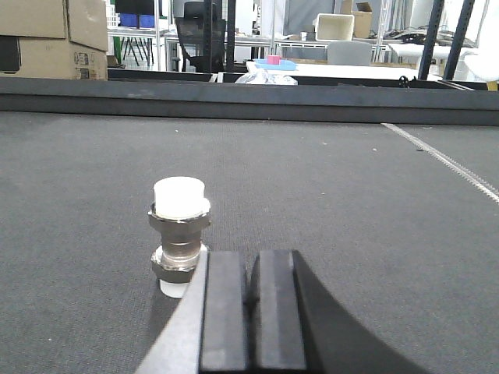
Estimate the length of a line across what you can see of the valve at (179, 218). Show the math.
Real span ≈ 10.1 cm
Opposite edges: (179, 176), (179, 298)
Span in pixels = 298 − 176 = 122 px
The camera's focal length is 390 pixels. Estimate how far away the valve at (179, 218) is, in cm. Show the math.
Distance = focal length × real span / span in pixels = 390 × 10.1 / 122 = 32.3 cm
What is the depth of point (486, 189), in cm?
56.9
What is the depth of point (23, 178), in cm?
53.5
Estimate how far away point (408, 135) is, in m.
0.818
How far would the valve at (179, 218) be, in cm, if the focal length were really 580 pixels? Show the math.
Distance = focal length × real span / span in pixels = 580 × 10.1 / 122 = 48.0 cm
